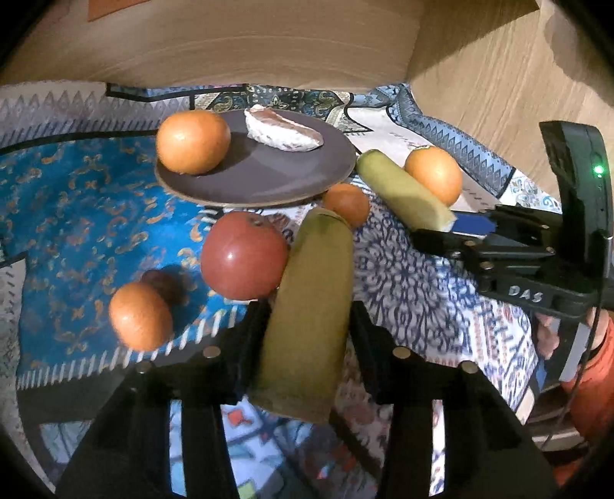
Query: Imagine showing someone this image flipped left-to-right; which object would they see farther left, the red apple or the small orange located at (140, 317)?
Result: The red apple
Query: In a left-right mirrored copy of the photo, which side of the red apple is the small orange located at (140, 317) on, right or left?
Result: Right
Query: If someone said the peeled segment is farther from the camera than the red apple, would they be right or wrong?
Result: Right
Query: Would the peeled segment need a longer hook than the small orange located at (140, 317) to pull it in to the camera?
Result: Yes
